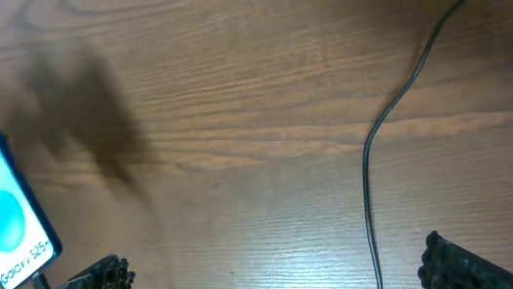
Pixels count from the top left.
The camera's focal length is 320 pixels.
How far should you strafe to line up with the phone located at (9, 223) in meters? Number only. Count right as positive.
-0.21
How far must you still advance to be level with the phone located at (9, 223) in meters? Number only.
0.14
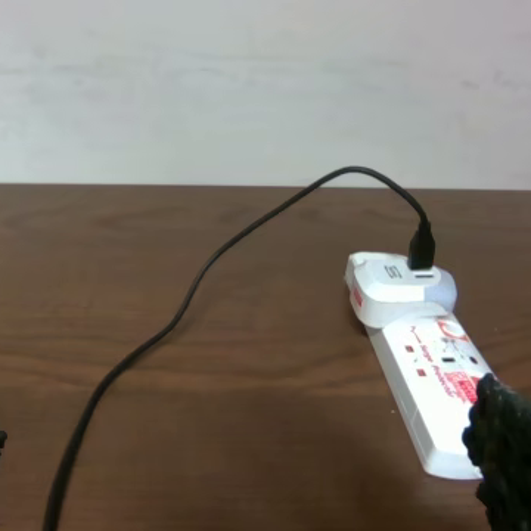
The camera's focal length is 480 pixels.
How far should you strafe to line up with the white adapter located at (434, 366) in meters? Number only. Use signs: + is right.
+0.14
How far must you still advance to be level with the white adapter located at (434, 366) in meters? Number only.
0.18
